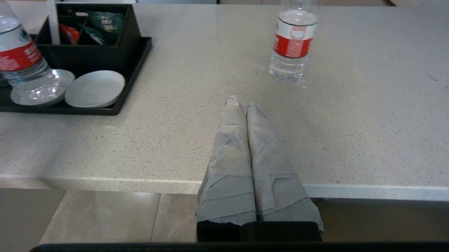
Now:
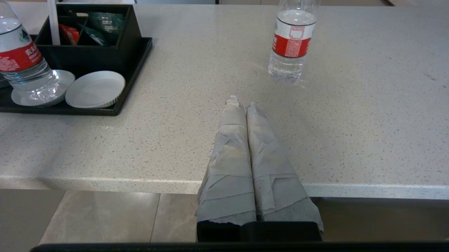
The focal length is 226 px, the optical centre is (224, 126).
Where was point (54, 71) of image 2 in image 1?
[53, 71]
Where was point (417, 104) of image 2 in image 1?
[419, 105]
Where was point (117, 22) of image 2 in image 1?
[117, 22]
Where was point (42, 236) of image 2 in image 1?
[43, 235]
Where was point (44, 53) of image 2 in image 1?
[43, 53]
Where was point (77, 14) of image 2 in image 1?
[76, 13]
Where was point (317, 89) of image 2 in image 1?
[319, 89]
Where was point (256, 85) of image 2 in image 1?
[257, 85]
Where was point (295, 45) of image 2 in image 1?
[296, 45]
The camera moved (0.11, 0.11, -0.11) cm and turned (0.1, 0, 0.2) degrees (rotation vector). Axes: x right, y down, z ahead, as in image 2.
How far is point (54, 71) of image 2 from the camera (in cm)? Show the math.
Match in image 1: (53, 71)
Lens distortion: small
With the camera's turn undone = (53, 71) rotated by (-0.1, 0, -0.2) degrees = (53, 72)
Disparity in x = 53 − 54 = -1 px, too small to triangulate
Depth by eye ≈ 43.7 cm
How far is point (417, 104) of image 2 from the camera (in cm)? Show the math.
Match in image 1: (419, 105)
Lens distortion: small
With the camera's turn undone = (419, 105) rotated by (-0.1, 0, -0.2) degrees = (419, 105)
Disparity in x = 419 − 417 = 2 px, too small to triangulate
Depth by eye ≈ 40.8 cm
